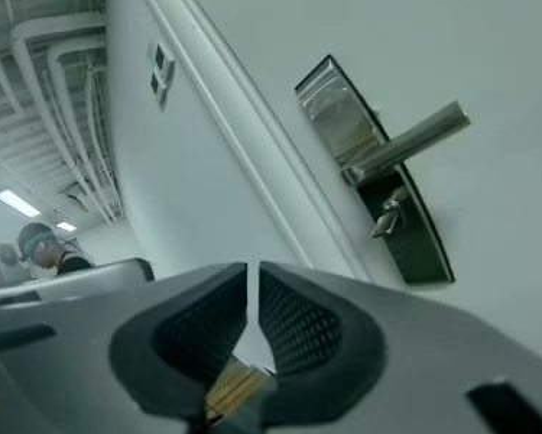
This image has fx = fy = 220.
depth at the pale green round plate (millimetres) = No pale green round plate visible.
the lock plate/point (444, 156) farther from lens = lock plate
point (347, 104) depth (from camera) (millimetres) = 222
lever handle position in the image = (414, 142)
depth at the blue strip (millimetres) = Not in view.
